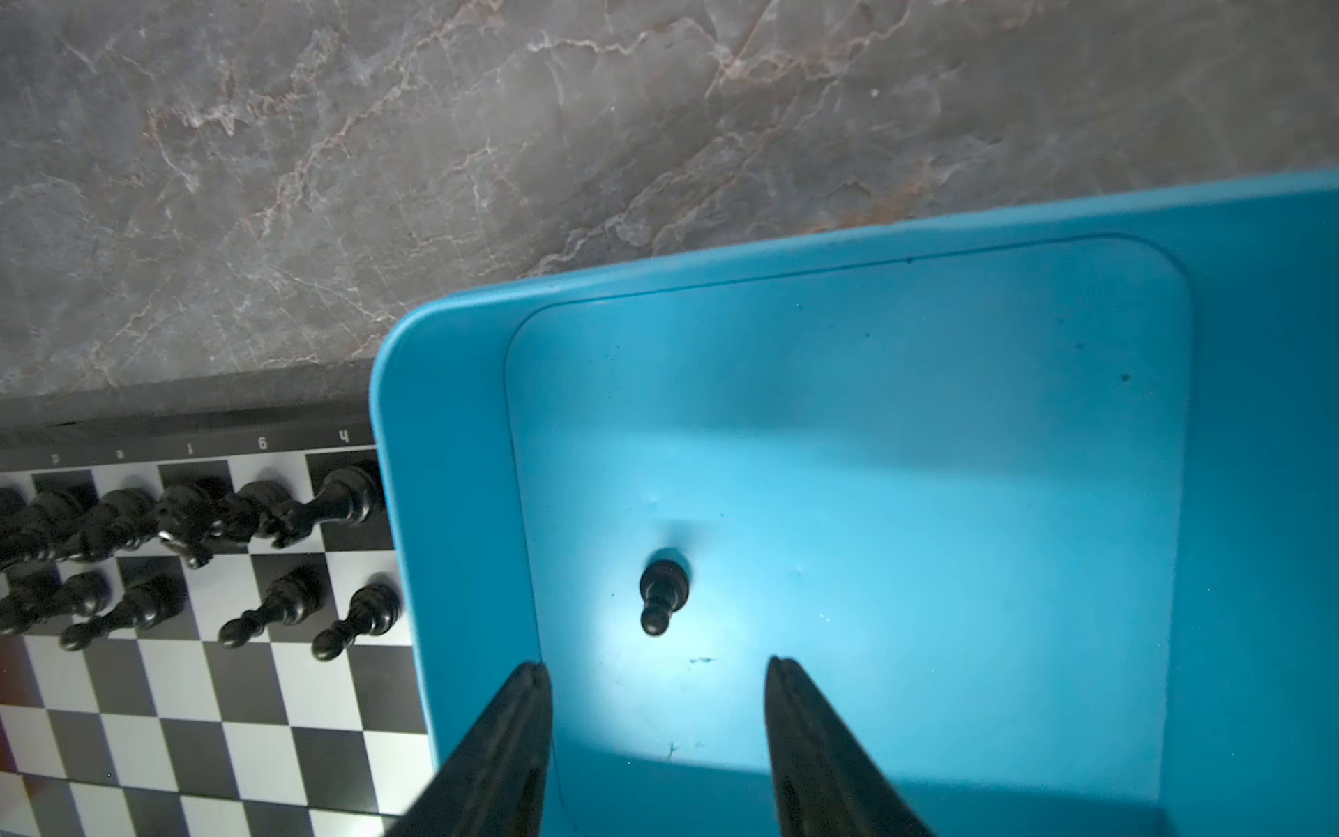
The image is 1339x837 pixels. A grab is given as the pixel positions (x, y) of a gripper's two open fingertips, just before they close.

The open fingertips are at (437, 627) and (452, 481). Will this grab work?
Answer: No

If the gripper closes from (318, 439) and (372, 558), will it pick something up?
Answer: Yes

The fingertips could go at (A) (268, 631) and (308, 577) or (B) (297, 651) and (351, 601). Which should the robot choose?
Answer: A

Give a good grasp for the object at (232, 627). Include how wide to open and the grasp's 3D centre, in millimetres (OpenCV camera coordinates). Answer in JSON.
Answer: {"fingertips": [[253, 649], [324, 555]], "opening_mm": 49, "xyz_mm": [-121, 58, 154]}

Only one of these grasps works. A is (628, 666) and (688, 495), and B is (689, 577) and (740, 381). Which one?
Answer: A

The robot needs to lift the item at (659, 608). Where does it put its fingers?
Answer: [[646, 653], [687, 519]]

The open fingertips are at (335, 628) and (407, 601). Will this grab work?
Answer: Yes

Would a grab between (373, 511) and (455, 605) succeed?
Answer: No

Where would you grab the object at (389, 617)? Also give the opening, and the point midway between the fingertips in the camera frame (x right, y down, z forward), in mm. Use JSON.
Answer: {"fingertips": [[328, 571], [411, 656]], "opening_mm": 36, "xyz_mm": [-90, 59, 149]}

